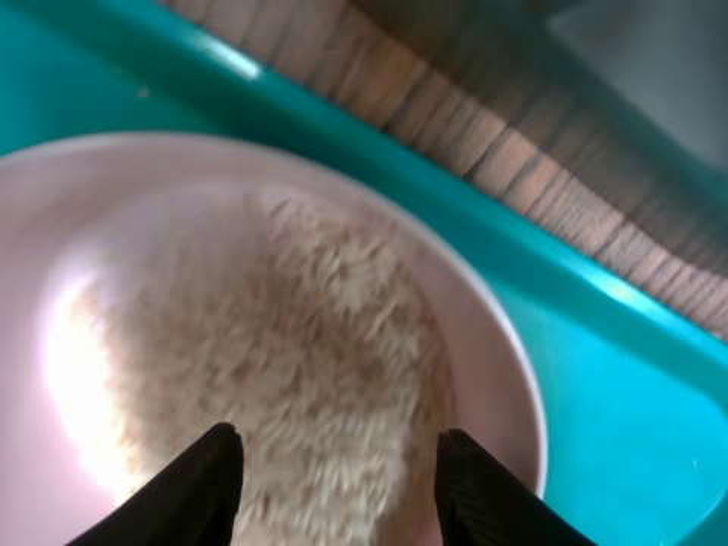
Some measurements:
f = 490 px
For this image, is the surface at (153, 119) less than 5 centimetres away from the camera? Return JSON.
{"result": false}
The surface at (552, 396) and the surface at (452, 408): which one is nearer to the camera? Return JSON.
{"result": "surface at (452, 408)"}
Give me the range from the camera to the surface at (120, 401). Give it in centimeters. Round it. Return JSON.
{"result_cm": 11}
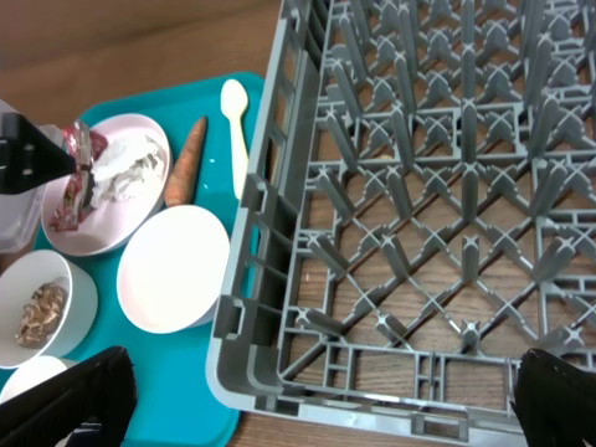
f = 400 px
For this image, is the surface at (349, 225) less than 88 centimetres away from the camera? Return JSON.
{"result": true}
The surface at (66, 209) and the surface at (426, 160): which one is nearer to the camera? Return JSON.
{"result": "surface at (426, 160)"}
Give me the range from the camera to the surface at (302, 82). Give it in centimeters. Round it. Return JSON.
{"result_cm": 38}
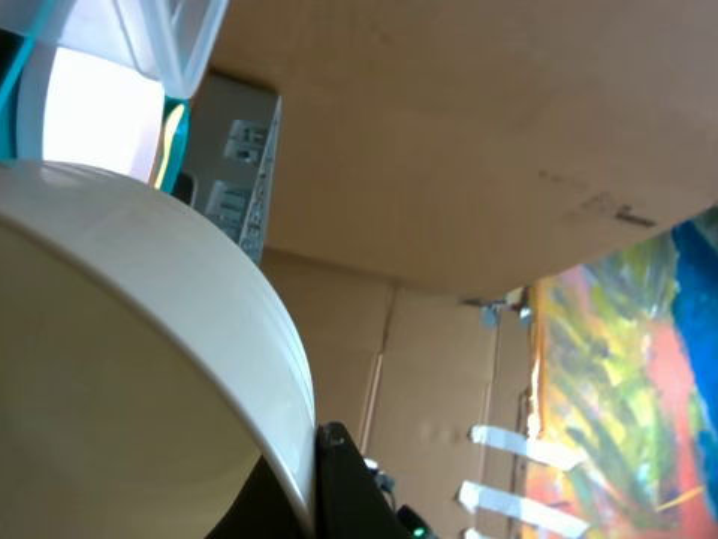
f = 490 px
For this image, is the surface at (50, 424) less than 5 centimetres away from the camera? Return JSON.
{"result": false}
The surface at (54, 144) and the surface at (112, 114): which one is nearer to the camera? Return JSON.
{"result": "surface at (54, 144)"}
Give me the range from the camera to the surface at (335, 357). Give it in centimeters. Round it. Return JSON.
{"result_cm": 124}
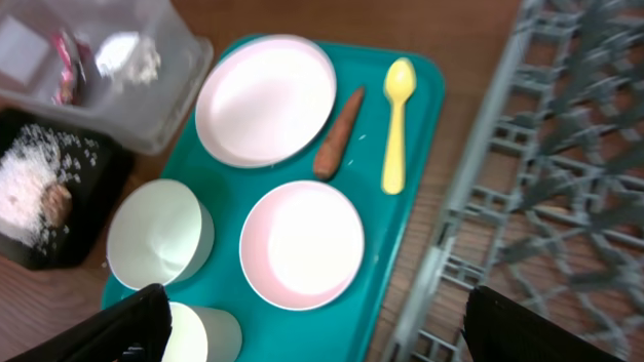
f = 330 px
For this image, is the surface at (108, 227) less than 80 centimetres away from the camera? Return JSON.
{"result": true}
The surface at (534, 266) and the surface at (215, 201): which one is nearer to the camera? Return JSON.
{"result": "surface at (534, 266)"}
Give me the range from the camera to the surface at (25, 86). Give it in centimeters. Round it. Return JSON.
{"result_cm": 53}
